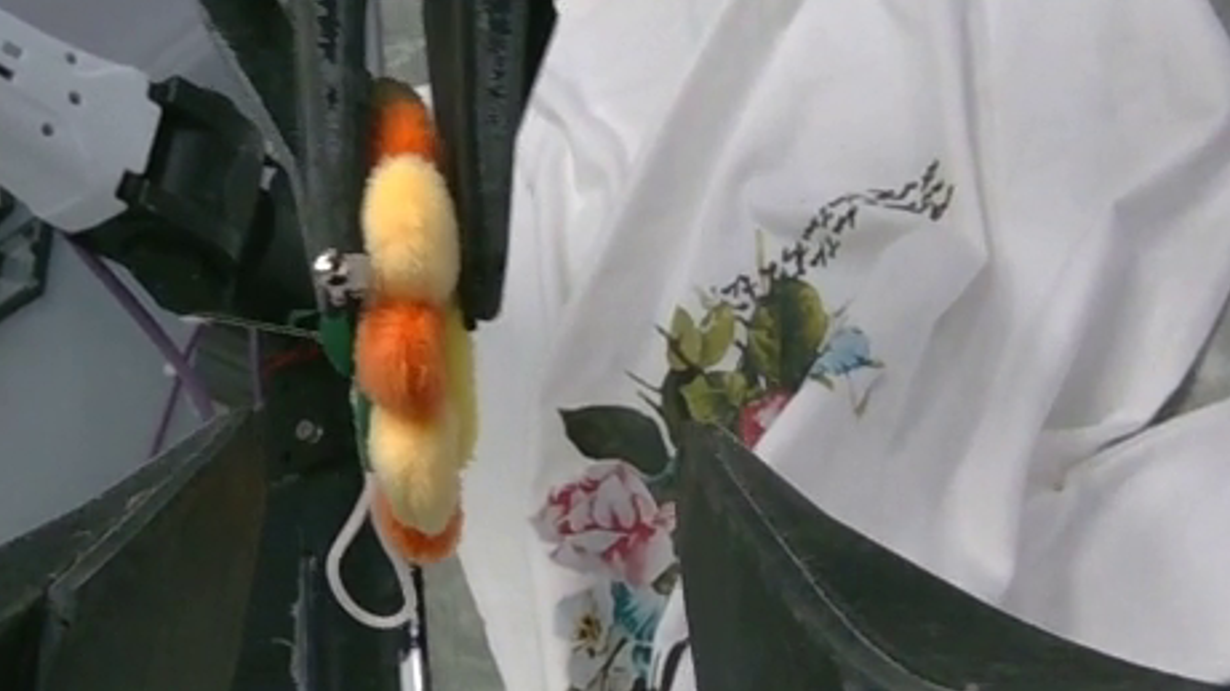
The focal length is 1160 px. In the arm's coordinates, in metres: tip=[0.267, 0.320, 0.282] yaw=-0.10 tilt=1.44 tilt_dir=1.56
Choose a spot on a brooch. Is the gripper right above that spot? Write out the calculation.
Brooch: pixel (406, 332)
Where the gripper would land: (464, 441)
Offset right in the image ~ 0.005 m, ignoring height (the point only appears left of the landing spot because of the viewpoint)
Offset up in the image ~ 0.006 m
Image right, in the arm's axes = (cos(yaw), sin(yaw)) = (cos(-0.10), sin(-0.10)) = (0.995, -0.100)
Image up, in the arm's axes = (-sin(yaw), cos(yaw)) = (0.100, 0.995)
Move = offset right * image right + offset up * image up = 0.005 * (0.995, -0.100) + 0.006 * (0.100, 0.995) = (0.006, 0.005) m
New position = tip + move = (0.267, 0.320) + (0.006, 0.005) = (0.273, 0.325) m
Distance to move = sqrt(0.006**2 + 0.005**2) = 0.008 m
Lined up (within 0.02 m)? 0.008 < 0.02, so yes
